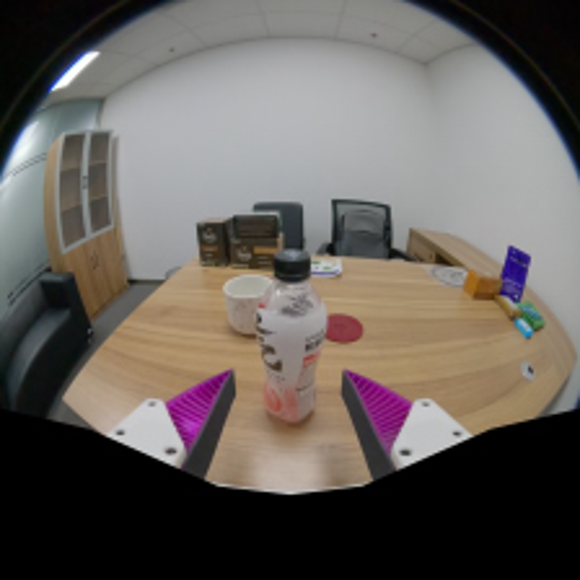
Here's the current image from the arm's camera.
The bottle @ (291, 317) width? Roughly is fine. About 2 inches.
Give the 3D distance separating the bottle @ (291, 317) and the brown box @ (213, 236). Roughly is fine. Approximately 22 inches.
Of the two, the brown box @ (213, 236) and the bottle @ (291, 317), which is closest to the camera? Closer: the bottle
